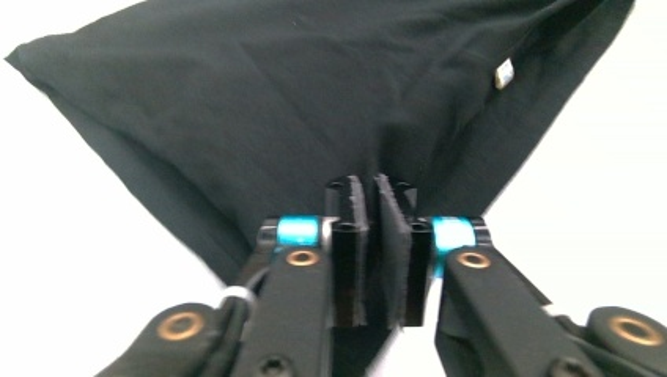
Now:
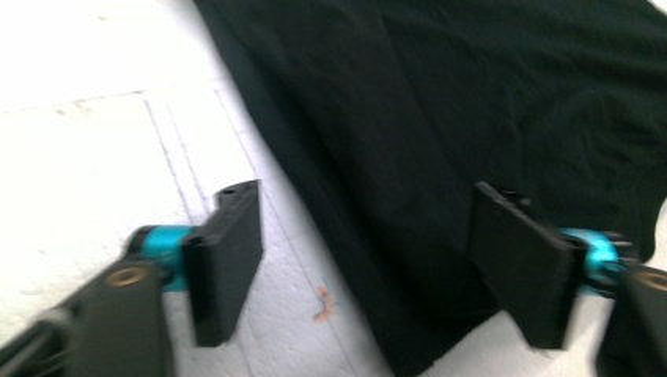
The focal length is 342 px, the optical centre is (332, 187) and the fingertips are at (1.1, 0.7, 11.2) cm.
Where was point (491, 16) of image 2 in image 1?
[353, 1]
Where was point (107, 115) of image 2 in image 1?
out of view
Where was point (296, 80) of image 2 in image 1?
[166, 148]
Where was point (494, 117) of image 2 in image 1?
[379, 99]
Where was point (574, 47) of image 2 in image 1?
[439, 3]
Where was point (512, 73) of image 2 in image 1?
[385, 51]
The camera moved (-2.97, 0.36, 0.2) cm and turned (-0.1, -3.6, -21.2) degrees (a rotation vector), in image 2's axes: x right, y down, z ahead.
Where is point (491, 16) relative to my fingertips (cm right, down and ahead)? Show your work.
Match in image 1: (353, 1)
Lens distortion: small
Without the rotation = (353, 1) rotated by (0.1, 3.6, 21.2) degrees = (441, 22)
Parallax in x = 441 - 491 = -50 px
Pixels from centre = 441 - 332 = 109 px
Depth = (focal length * move right - pixels from centre * move ahead) / parallax = (342 * (-2.97) - 109 * 0.2) / (-50) = (-1015.74 - 21.8) / (-50) = -1037.54 / (-50) = 20.8 cm
Right of the camera: about 9.8 cm
Down from the camera: about -10.5 cm
Offset = (right, down, depth) - fingertips = (9.8, -10.5, 20.8) - (1.1, 0.7, 11.2) = (8.7, -11.2, 9.6) cm
Between the fingers? no
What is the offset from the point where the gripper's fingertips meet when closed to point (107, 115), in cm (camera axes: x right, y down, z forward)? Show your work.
Match in image 1: out of view, so can't triangulate
Estimated depth: about 12.3 cm
Right of the camera = (x - centre x) * depth / focal length = (107 - 332) * 12.3 / 342 = -8.1 cm
Down from the camera = (y - centre y) * depth / focal length = (115 - 187) * 12.3 / 342 = -2.6 cm
Offset = (right, down, depth) - fingertips = (-8.1, -2.6, 12.3) - (1.1, 0.7, 11.2) = (-9.2, -3.3, 1.1) cm
Between the fingers? no
